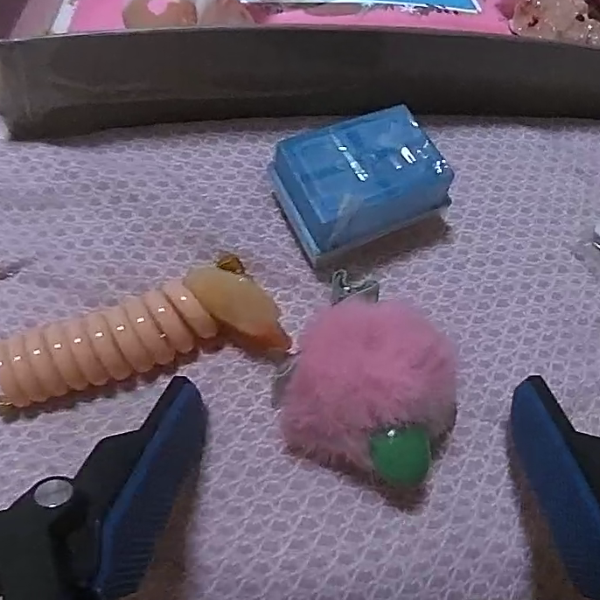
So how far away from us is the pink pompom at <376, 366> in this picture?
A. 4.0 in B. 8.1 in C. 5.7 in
A.
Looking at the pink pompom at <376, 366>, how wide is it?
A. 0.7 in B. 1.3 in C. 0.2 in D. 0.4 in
B.
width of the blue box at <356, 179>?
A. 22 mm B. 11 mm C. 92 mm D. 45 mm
D.
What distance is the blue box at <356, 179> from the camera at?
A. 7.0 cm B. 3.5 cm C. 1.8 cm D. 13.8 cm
D.
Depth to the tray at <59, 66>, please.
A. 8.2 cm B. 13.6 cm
B.
